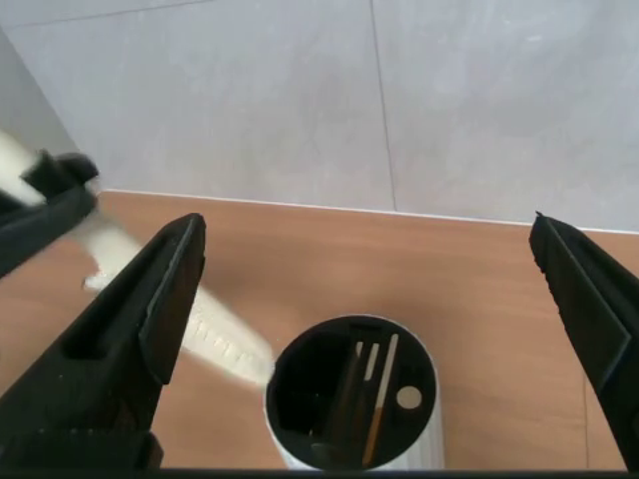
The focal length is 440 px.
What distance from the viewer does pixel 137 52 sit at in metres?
0.814

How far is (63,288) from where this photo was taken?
3.077ft

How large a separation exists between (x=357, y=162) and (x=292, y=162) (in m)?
0.139

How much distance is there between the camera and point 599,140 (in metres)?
0.585

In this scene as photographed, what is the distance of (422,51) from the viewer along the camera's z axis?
23.72 inches

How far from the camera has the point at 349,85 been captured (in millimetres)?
684

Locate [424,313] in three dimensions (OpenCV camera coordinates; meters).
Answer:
(0.163, 0.115, 0.663)

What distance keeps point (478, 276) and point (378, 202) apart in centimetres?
23.8

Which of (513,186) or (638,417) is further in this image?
(513,186)

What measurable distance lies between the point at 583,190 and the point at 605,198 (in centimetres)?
3.4

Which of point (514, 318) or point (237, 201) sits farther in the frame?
point (237, 201)

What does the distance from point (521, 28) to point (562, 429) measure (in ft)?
1.630

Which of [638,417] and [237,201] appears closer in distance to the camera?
[638,417]

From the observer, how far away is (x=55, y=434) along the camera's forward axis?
6.7 cm

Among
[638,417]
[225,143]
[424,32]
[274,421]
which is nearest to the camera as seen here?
[638,417]

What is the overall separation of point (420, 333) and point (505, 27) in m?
0.436

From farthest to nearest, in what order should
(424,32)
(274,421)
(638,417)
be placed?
1. (424,32)
2. (274,421)
3. (638,417)

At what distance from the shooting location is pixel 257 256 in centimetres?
87.2

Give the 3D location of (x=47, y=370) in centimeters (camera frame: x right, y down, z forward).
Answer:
(-4.9, 2.4, 7.9)

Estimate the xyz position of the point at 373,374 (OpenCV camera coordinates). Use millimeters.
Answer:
(47, 116, 368)

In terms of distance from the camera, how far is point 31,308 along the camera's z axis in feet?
2.967

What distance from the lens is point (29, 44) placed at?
89.0 centimetres

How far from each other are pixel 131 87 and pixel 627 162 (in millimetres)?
898
